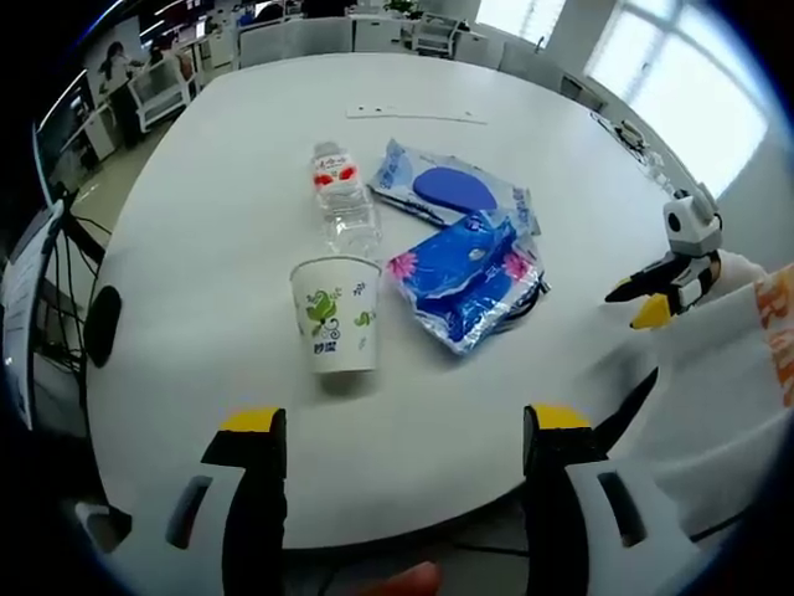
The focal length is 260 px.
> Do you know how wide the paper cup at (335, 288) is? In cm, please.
5.7 centimeters.
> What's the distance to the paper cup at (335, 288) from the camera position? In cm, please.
17.6 centimeters.
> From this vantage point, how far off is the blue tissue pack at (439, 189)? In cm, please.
30.5 centimeters.
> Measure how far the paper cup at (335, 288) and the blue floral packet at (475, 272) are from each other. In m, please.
0.121 meters.
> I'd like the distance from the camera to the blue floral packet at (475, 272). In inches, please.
8.9 inches.
